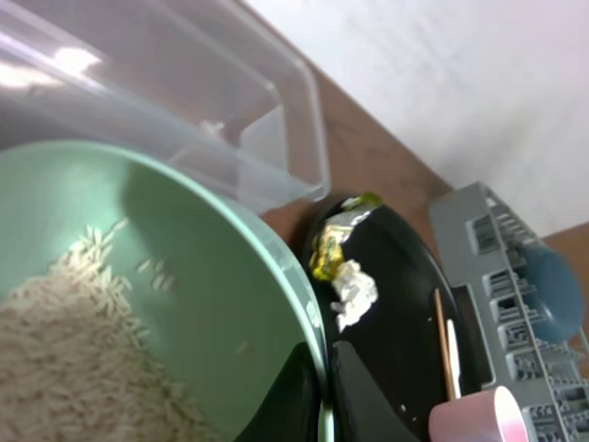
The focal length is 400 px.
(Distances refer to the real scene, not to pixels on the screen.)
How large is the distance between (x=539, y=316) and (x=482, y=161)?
31.7cm

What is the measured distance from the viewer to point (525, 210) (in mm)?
967

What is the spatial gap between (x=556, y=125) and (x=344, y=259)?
0.579 m

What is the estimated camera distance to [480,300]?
58.8 cm

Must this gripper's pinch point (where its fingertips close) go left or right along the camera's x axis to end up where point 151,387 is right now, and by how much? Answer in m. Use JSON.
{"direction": "left", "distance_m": 0.051}

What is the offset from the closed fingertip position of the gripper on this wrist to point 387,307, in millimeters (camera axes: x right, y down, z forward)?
(103, 68, 367)

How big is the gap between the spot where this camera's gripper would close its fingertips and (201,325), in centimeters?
4.7

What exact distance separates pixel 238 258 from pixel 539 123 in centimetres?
77.6

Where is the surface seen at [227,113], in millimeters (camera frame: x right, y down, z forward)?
(-58, -95, 357)

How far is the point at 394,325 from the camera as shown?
458mm

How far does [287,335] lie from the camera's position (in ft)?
0.359

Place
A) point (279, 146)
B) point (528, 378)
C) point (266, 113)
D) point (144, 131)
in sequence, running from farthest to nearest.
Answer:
point (528, 378), point (266, 113), point (279, 146), point (144, 131)

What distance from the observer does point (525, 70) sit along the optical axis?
1.975ft

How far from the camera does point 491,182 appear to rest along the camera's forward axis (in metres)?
0.856

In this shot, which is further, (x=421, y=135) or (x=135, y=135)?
(x=421, y=135)

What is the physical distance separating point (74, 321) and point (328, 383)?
0.296ft

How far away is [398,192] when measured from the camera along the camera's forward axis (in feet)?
2.065

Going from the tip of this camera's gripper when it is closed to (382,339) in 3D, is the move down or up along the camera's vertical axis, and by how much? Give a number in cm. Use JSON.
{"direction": "down", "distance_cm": 9.5}

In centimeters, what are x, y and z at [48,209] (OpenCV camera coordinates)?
(-7.1, -0.3, 12.0)

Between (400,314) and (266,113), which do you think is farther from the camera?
(400,314)

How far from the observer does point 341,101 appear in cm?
60.5

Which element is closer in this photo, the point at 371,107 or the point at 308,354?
the point at 308,354

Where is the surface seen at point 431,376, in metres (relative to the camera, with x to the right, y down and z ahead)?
(0.167, 0.190, 0.474)

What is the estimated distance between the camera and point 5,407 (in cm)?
11.6

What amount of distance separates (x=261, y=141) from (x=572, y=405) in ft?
3.064

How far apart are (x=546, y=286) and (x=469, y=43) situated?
46.4 cm

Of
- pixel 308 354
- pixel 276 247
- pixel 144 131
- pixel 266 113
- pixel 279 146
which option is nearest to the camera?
pixel 308 354
